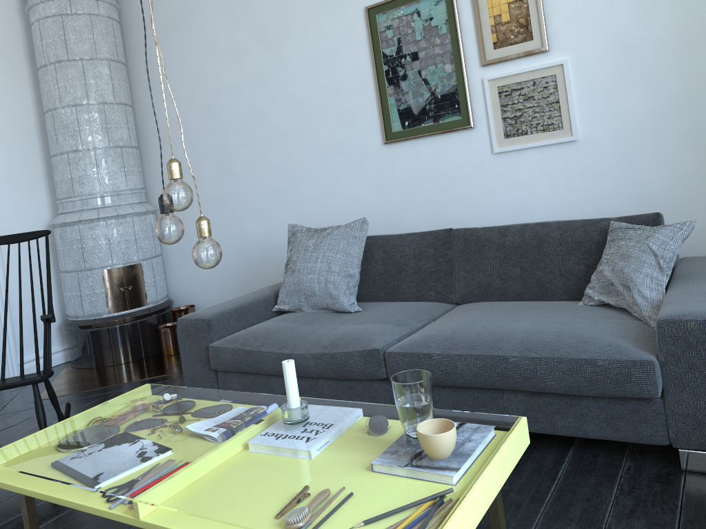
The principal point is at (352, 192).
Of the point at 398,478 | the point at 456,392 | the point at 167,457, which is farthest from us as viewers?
the point at 398,478

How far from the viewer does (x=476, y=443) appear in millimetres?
10702

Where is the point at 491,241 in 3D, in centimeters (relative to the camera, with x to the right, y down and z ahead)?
(66, 24, 290)

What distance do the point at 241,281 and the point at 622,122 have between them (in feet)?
8.81

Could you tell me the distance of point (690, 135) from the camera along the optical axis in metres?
2.76

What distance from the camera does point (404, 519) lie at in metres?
9.93

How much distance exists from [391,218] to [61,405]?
217 centimetres

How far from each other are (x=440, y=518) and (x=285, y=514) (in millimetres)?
2553

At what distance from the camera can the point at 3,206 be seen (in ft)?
13.9

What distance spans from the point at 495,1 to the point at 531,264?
1.39m

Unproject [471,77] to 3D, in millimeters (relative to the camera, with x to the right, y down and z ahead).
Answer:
(639, -621, 3281)

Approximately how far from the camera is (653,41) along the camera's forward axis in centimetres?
281

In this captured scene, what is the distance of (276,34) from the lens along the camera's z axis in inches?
155

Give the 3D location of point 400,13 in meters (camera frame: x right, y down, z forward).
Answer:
(0.27, -1.02, 3.47)

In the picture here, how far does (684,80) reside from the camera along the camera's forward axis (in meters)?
2.75

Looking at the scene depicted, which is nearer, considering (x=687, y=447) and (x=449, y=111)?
(x=687, y=447)

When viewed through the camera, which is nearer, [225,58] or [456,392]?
[456,392]

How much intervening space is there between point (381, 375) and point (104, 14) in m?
3.41

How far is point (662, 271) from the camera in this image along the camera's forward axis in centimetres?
221

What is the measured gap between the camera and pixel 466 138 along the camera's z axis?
333 cm

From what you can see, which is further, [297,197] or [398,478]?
[398,478]

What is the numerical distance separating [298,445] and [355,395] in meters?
8.56

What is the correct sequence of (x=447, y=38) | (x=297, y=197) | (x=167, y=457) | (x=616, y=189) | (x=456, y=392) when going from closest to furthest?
(x=456, y=392)
(x=616, y=189)
(x=447, y=38)
(x=297, y=197)
(x=167, y=457)
